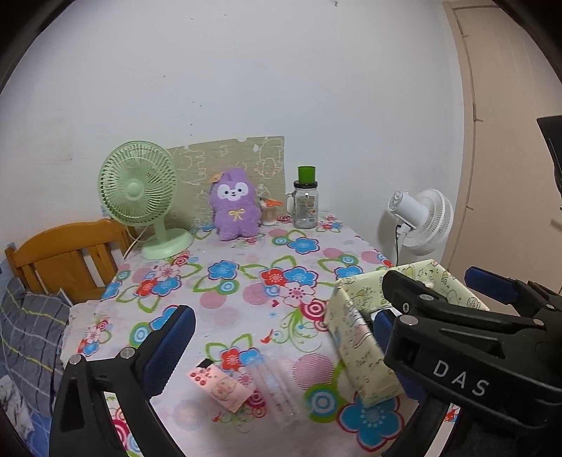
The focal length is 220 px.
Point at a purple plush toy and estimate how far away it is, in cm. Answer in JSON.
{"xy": [233, 195], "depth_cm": 60.5}
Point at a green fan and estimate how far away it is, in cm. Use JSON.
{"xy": [137, 181], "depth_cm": 39.2}
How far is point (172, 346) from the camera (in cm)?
8.0
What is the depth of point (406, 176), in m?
0.85
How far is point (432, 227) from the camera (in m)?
0.67
